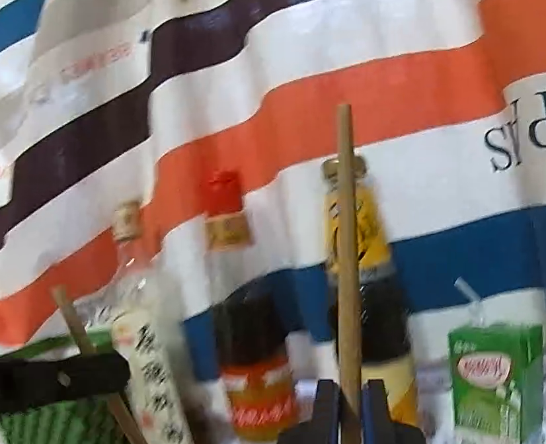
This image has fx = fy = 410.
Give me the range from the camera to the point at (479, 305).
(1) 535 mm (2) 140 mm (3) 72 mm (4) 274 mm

(4)

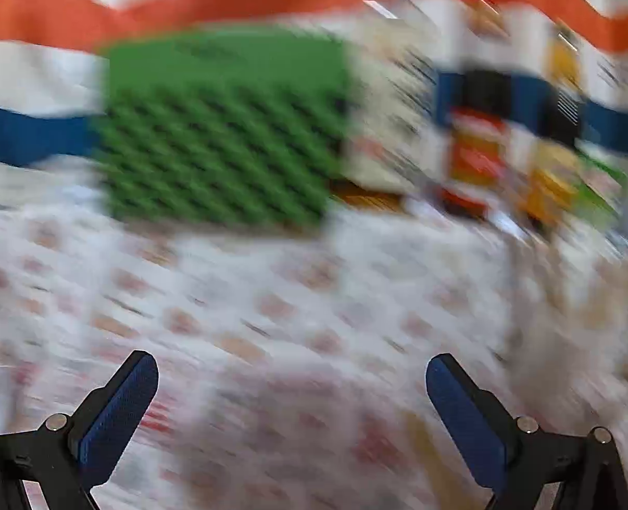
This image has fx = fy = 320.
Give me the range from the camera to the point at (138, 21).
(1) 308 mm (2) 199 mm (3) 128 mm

(2)

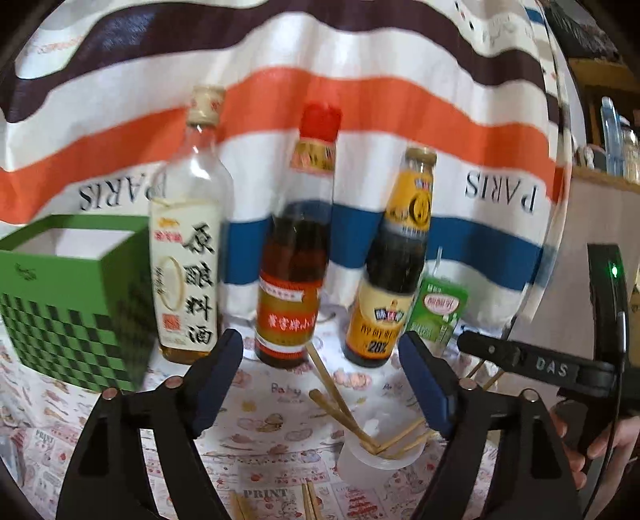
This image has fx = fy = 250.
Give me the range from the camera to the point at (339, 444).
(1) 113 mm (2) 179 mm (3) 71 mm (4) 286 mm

(4)

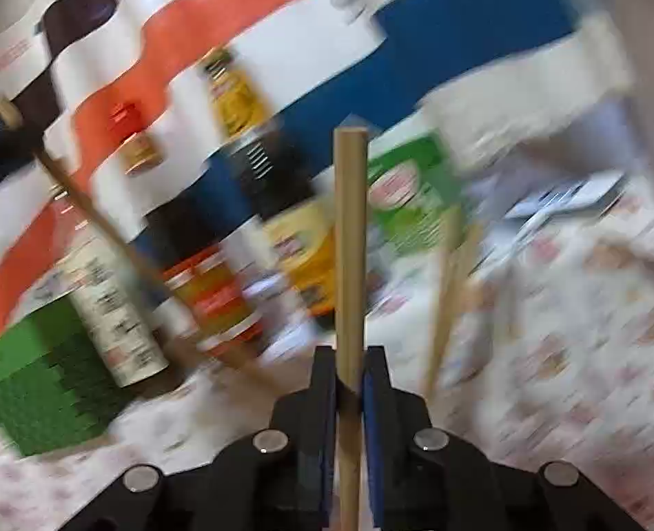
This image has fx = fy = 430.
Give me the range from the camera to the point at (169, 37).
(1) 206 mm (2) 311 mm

(2)

